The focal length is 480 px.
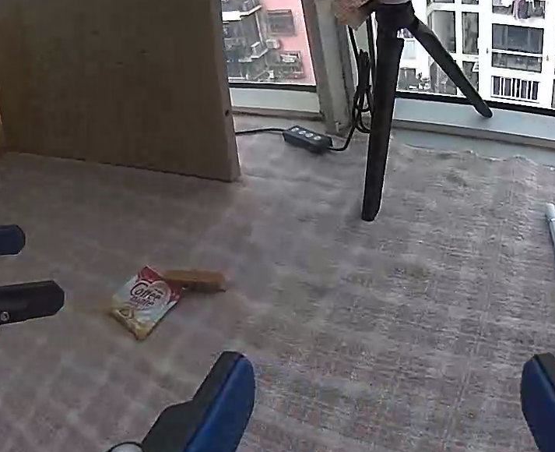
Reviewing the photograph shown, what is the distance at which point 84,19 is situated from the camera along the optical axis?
1.727ft

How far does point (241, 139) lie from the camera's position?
0.583m

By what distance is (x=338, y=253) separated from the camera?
39.8cm

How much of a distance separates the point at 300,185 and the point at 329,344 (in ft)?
0.644

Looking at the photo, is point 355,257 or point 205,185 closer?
point 355,257

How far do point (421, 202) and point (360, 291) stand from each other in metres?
0.116

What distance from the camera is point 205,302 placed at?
1.289ft

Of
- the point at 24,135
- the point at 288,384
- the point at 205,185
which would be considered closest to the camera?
the point at 288,384

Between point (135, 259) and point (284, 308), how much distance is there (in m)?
0.176

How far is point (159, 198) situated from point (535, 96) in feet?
1.413

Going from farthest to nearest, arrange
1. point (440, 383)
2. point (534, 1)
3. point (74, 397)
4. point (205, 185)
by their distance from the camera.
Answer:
point (205, 185), point (534, 1), point (74, 397), point (440, 383)

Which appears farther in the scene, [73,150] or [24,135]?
[24,135]

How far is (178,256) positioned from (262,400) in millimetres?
181

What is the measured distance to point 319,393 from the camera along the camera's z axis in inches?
11.99

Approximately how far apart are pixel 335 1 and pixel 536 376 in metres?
0.345

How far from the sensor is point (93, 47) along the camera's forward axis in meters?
0.540

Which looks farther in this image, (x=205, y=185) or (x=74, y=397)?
(x=205, y=185)

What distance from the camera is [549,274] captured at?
323 mm

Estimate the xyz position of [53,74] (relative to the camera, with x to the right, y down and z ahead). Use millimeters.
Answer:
(-330, -210, 609)

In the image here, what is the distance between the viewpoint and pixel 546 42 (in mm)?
409

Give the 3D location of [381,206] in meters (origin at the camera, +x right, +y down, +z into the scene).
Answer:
(0.094, -0.017, 0.429)

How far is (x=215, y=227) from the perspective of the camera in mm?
465

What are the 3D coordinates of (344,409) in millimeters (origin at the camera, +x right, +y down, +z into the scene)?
(40, 118, 291)
